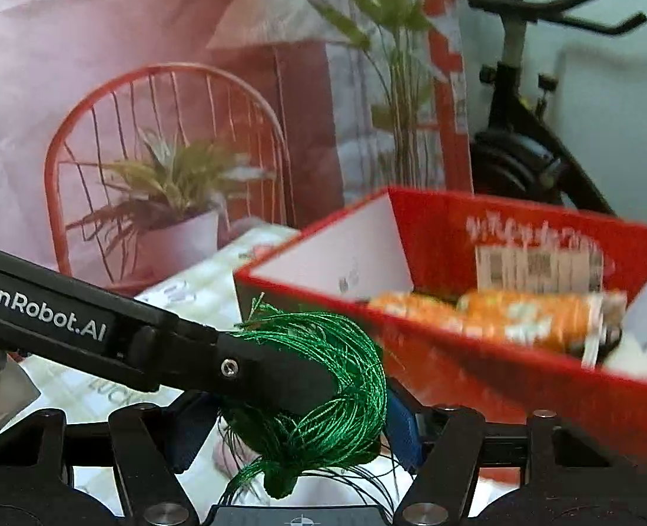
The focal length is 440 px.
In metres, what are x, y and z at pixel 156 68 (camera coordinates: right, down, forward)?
(-0.246, -0.296, 0.580)

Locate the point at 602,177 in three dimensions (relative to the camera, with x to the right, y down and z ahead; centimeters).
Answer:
(81.4, -25.5, 107.6)

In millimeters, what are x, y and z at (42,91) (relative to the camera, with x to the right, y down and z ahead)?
(-389, -247, 489)

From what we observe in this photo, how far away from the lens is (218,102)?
0.657 metres

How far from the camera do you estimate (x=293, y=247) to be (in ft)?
1.137

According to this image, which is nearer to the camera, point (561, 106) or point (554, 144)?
point (554, 144)

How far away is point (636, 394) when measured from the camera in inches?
6.03

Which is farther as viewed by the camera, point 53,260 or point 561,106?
point 561,106

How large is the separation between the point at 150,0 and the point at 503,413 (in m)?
0.675

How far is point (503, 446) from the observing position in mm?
86

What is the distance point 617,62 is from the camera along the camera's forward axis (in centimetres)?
92.0

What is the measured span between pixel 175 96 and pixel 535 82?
85.5cm

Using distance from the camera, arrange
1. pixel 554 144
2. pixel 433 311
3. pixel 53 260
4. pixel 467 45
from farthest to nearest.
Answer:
pixel 467 45, pixel 554 144, pixel 53 260, pixel 433 311

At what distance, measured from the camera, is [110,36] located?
524 mm

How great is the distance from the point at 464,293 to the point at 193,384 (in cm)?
37.8

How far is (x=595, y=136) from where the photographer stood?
1058 mm

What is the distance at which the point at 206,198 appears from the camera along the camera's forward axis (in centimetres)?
69.5

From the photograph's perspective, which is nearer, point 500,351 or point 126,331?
point 126,331

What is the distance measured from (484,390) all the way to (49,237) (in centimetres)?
60.6

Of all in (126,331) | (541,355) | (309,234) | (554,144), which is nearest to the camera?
(126,331)

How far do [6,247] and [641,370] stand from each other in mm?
725

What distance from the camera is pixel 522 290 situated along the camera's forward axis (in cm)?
40.0

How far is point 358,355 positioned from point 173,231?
0.587 m
